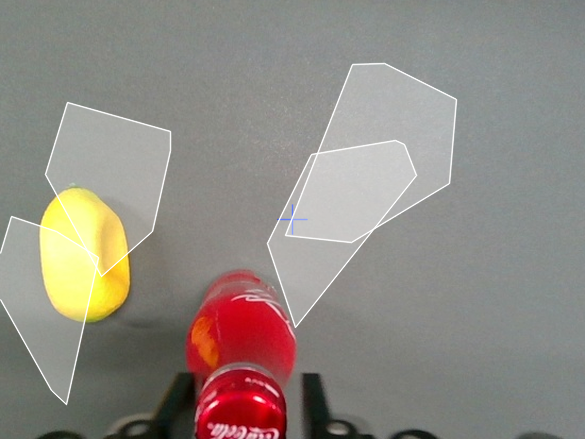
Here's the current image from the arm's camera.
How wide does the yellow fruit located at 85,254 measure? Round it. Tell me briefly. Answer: 5 centimetres
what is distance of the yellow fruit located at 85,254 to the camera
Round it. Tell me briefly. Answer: 23 centimetres from the camera.
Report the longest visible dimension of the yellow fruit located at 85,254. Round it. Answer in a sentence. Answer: I'd say 8 centimetres.
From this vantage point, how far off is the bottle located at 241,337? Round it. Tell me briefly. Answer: Roughly 15 centimetres.
